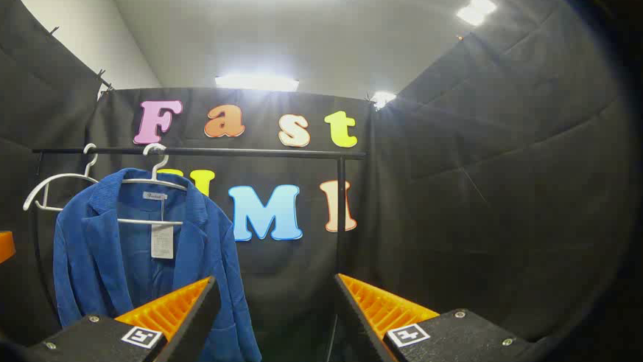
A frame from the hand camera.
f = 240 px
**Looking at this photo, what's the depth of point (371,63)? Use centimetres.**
256.9 cm

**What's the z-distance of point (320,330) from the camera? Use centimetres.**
94.6 cm

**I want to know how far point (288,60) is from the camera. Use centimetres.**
249.1 cm

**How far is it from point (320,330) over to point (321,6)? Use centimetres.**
277.6 cm

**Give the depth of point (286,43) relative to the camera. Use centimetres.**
219.6 cm

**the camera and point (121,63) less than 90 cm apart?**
nope

